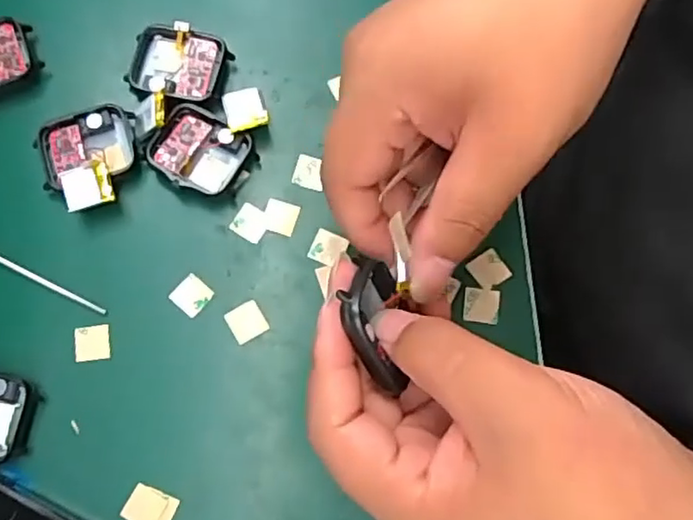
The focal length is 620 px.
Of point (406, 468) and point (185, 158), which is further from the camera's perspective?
point (185, 158)

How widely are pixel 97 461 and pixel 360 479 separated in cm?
12.8

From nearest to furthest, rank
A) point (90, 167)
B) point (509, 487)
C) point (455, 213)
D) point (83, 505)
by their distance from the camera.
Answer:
point (509, 487) → point (455, 213) → point (83, 505) → point (90, 167)

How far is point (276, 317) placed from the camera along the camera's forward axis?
10.98 inches

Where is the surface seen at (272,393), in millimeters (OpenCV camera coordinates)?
(-33, 59, 271)

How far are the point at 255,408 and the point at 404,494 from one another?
0.312 feet

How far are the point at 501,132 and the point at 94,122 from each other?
188 millimetres

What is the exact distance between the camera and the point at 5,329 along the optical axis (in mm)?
267

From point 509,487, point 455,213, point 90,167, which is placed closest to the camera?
point 509,487

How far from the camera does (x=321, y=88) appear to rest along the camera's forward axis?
0.31 m

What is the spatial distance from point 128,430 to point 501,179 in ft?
0.60

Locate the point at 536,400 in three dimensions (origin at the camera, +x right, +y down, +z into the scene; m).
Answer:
(0.056, 0.041, 0.187)

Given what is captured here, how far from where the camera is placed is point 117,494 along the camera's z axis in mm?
254

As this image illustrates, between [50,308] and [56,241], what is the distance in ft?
0.10

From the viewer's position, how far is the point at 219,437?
0.27m

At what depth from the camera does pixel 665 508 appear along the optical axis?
0.602ft

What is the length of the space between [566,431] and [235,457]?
14.1cm

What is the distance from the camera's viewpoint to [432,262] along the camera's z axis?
0.744 ft

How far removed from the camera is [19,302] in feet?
0.89

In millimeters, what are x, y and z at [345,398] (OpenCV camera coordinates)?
(-1, 46, 205)

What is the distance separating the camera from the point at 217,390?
0.883 feet

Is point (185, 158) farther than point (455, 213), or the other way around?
point (185, 158)
